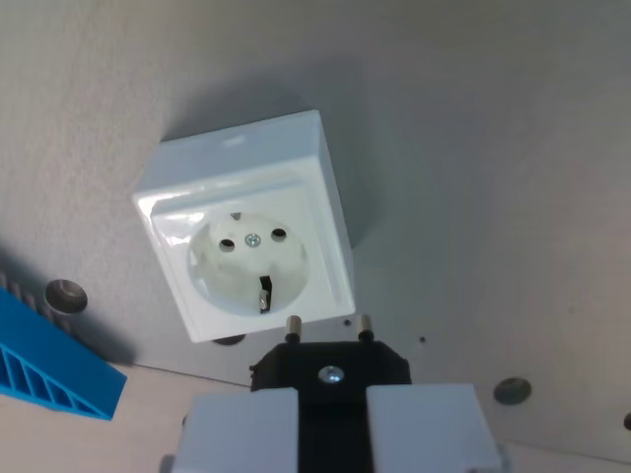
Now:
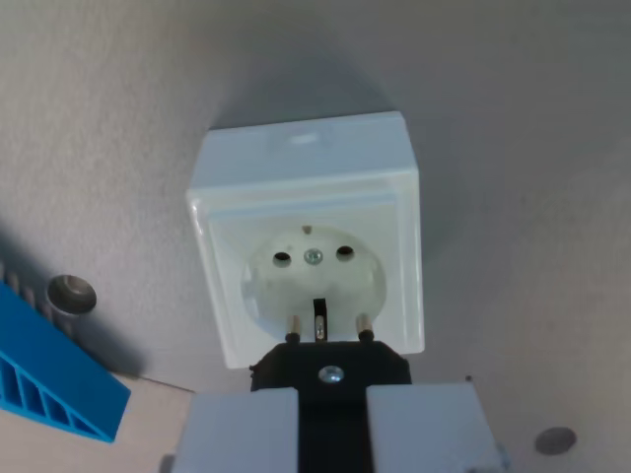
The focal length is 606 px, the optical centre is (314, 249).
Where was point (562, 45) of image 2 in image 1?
[446, 39]
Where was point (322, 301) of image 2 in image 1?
[267, 278]
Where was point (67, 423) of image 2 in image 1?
[70, 405]
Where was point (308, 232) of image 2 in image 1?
[237, 218]
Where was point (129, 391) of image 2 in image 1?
[126, 377]
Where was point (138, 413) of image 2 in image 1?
[137, 397]
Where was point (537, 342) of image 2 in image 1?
[477, 301]
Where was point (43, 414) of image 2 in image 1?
[49, 399]
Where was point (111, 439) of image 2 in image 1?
[110, 417]
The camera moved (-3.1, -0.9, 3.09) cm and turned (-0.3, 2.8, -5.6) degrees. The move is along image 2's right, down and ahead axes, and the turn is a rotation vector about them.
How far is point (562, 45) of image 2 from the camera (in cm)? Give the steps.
Match in image 1: (446, 39)
Lens distortion: small
Corrected for the turn = (446, 39) rotated by (0.3, -2.8, 5.6) degrees = (435, 50)
Disparity in x = 435 − 562 = -127 px
Pixels from centre = 435 − 314 = 121 px
Depth = (focal length × move right − pixels from centre × move ahead) / disparity = (606 × (-3.1) − 121 × 3.09) / (-127) = (-1878.6 − 373.89) / (-127) = -2252.49 / (-127) = 17.7 cm
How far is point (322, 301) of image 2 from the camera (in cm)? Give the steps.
Match in image 1: (267, 278)
Lens distortion: small
Corrected for the turn = (267, 278) rotated by (0.3, -2.8, 5.6) degrees = (235, 269)
Disparity in x = 235 − 322 = -87 px
Pixels from centre = 235 − 314 = -79 px
Depth = (focal length × move right − pixels from centre × move ahead) / disparity = (606 × (-3.1) − (-79) × 3.09) / (-87) = (-1878.6 − (-244.11)) / (-87) = -1634.49 / (-87) = 18.8 cm
